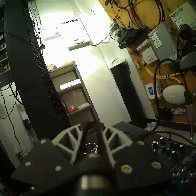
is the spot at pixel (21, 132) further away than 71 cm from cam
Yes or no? yes
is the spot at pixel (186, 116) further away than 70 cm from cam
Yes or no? yes
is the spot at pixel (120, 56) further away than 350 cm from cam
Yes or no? no
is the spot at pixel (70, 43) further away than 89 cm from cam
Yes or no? yes
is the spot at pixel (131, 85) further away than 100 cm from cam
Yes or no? yes
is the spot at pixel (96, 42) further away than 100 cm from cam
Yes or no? yes
